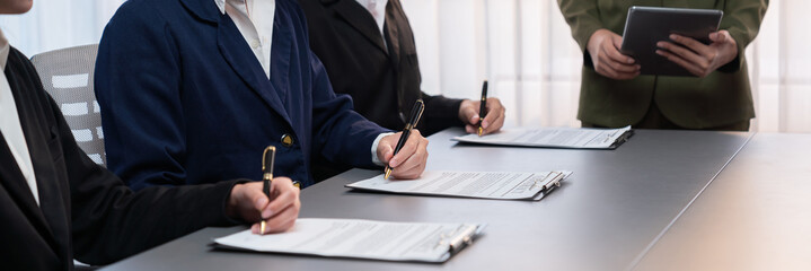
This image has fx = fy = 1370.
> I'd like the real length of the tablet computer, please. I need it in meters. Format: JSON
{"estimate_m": 0.23}
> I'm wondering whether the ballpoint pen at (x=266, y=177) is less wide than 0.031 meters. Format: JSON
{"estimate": true}
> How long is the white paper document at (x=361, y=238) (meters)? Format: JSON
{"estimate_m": 0.35}
